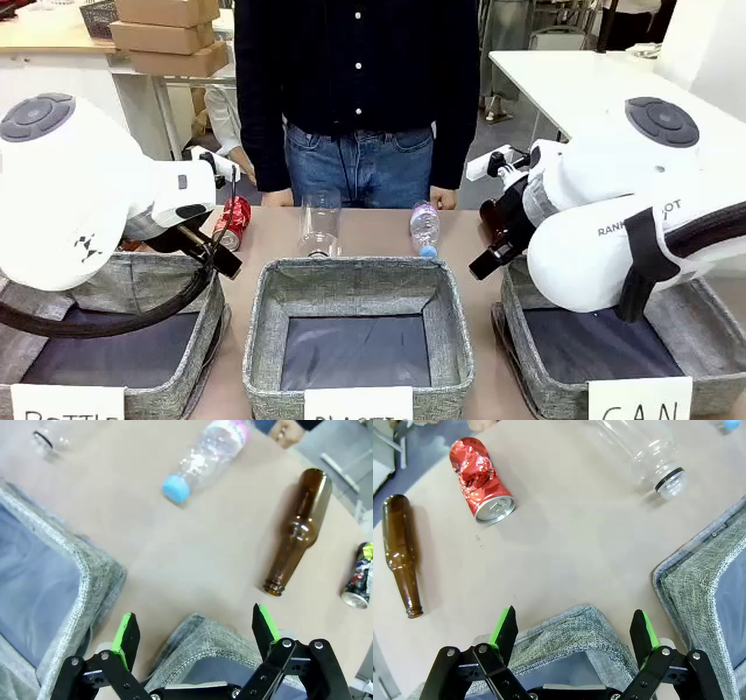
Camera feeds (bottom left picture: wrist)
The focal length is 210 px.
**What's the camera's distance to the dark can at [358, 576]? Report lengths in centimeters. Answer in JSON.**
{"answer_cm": 23.0}

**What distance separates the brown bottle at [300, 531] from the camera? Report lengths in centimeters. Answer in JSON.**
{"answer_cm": 23.0}

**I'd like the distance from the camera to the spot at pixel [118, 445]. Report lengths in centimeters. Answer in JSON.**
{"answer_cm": 30.2}

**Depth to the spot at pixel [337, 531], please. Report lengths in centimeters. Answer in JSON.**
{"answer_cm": 26.8}

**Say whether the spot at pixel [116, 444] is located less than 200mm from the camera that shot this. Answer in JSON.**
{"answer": false}

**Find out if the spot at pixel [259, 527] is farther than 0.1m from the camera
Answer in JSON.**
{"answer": true}

